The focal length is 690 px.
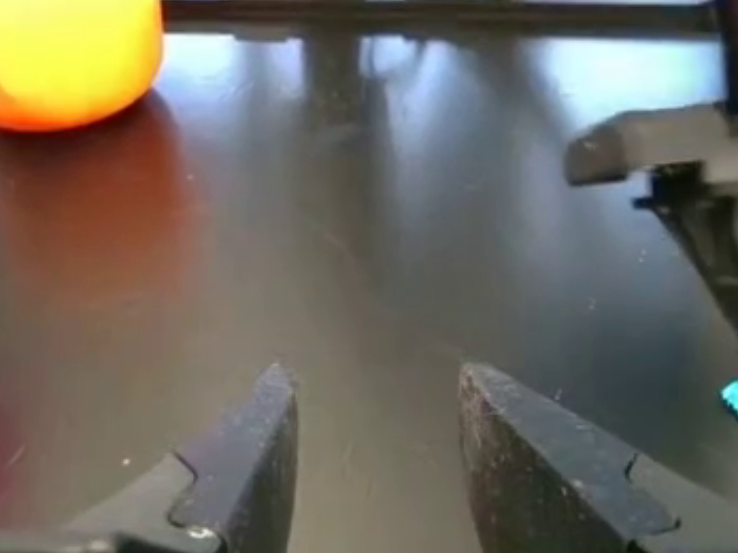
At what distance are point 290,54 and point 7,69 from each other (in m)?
0.212

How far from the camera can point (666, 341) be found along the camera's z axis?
1.031ft

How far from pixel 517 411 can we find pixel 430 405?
198 mm

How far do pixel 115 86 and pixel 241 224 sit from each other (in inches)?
5.65

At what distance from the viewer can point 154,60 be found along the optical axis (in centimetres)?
45.1

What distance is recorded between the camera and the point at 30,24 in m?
0.366

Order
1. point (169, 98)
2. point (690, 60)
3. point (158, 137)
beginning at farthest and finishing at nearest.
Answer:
point (690, 60), point (169, 98), point (158, 137)

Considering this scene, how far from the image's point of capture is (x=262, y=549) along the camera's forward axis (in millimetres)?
75

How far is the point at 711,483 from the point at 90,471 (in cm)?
23.0

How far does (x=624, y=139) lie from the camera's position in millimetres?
241

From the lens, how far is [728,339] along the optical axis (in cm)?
31.6

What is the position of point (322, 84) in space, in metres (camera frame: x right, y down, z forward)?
(-0.034, -0.136, 0.487)

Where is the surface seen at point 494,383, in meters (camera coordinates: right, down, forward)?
(0.017, 0.015, 0.100)

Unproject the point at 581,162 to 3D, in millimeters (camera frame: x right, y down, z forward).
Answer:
(77, -42, 264)

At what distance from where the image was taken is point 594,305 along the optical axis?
33.0 cm

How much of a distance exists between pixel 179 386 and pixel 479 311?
0.139m

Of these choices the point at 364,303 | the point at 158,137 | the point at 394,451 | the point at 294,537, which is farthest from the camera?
the point at 158,137

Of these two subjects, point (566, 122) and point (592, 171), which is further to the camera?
point (566, 122)

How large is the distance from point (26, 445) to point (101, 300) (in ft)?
0.272

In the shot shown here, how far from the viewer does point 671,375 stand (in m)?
0.300

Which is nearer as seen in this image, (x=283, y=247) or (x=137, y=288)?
(x=137, y=288)

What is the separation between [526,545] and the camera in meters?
0.082

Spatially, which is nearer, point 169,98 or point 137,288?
point 137,288
